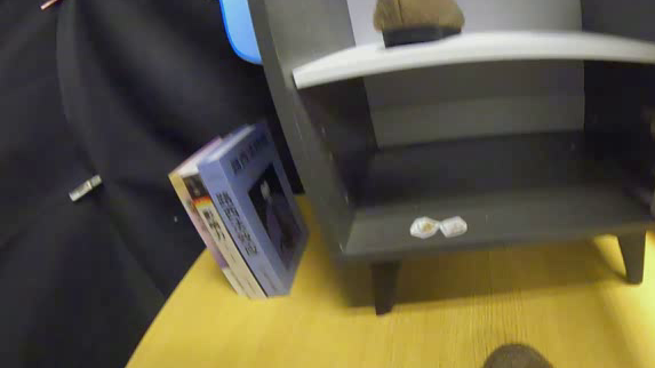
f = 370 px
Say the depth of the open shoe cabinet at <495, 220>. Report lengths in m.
Roughly 0.361m.
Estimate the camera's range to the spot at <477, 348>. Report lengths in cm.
Roughly 33.9cm.
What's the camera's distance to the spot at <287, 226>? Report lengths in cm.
Roughly 56.9cm.
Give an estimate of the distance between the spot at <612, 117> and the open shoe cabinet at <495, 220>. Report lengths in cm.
Roughly 24.0cm.
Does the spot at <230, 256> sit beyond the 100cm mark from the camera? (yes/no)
No.
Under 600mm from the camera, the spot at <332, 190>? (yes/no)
Yes.
